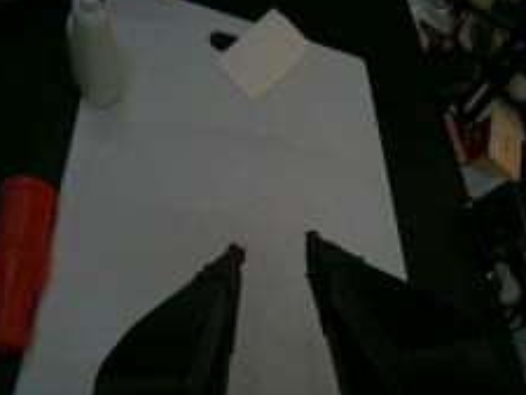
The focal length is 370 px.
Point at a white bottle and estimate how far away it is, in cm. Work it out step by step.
Location: (92, 50)
Edge pixels: (69, 49), (113, 38)
Apparent span = √((113 − 69)² + (49 − 38)²) = 45 px
True span ≈ 2.8 cm
Depth = focal length × true span ÷ apparent span = 370 × 2.8 ÷ 45 = 23.0 cm
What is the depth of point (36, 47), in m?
0.268
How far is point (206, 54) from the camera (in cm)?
31.8
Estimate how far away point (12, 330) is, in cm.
18.1
